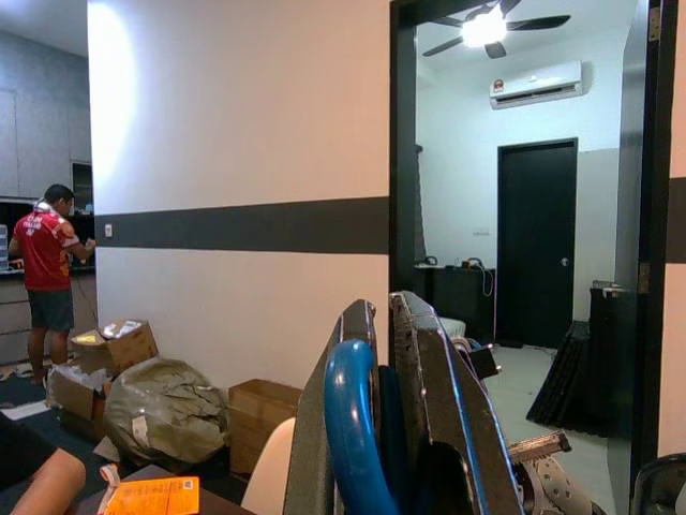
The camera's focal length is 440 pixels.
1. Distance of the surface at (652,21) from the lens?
117.0 cm.
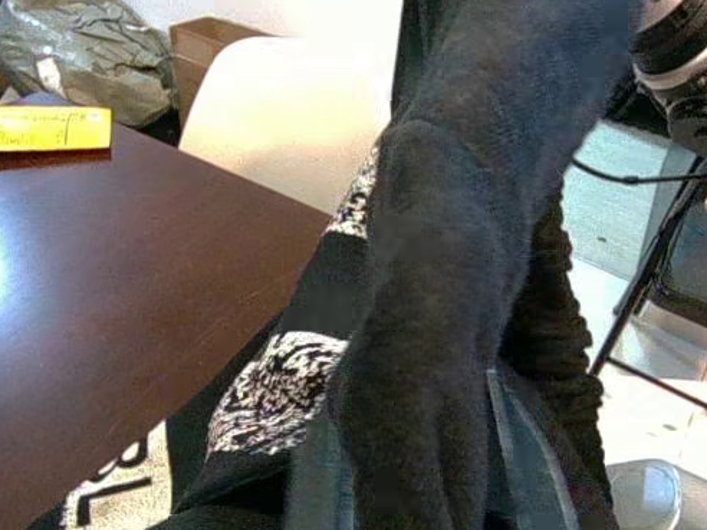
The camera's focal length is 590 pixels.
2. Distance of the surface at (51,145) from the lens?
66.0 cm.
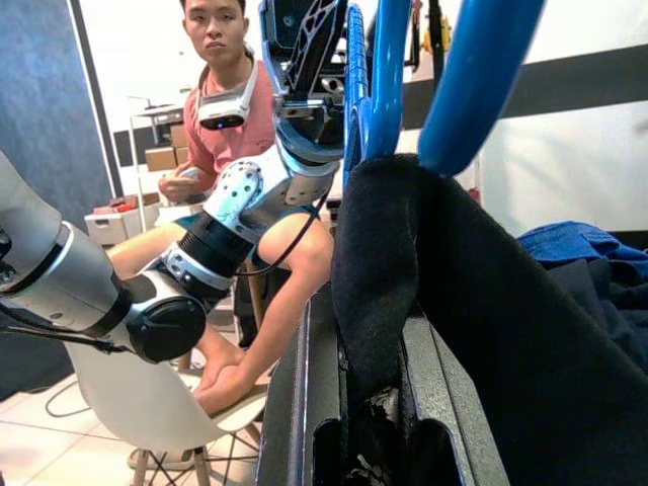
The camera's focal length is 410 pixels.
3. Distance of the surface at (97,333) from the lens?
32.3 cm.
